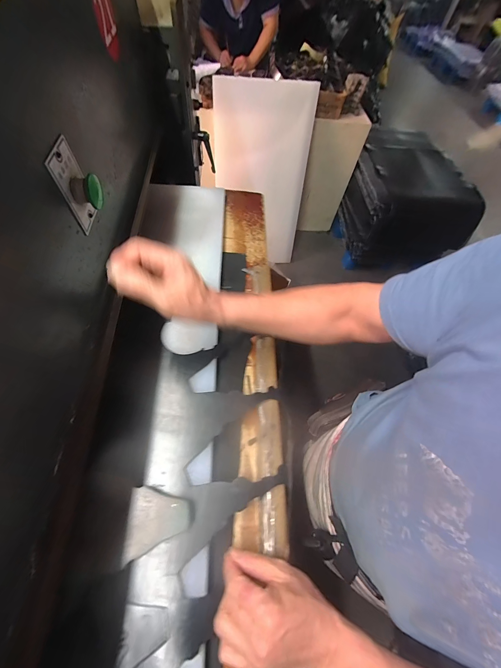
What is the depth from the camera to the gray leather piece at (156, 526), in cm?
32.1
